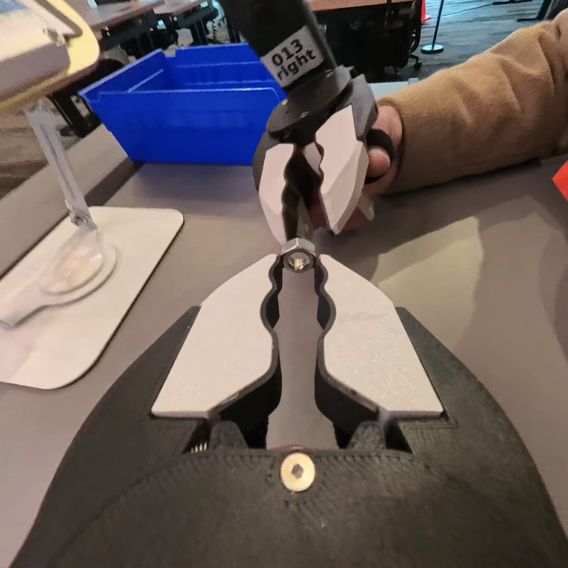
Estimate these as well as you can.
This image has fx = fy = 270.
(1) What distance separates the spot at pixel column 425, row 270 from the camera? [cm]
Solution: Close to 24.9cm.
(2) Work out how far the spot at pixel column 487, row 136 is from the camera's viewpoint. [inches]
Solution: The depth is 10.8in.
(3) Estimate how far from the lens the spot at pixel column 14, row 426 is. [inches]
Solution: 8.7in, roughly.
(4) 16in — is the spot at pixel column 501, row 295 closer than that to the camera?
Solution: yep
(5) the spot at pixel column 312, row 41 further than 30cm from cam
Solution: nope
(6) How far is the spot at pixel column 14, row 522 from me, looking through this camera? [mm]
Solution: 182mm from the camera.
